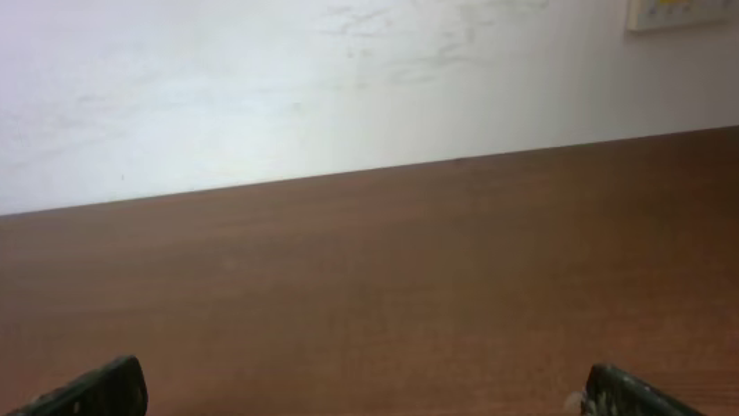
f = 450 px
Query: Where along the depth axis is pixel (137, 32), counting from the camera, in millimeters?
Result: 544 millimeters
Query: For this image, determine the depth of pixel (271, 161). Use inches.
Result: 24.6 inches
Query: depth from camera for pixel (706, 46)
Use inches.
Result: 22.1 inches
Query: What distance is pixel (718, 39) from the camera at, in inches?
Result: 21.9 inches
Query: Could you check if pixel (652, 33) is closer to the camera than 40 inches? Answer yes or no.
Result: yes
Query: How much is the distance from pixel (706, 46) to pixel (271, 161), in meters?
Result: 0.575 meters
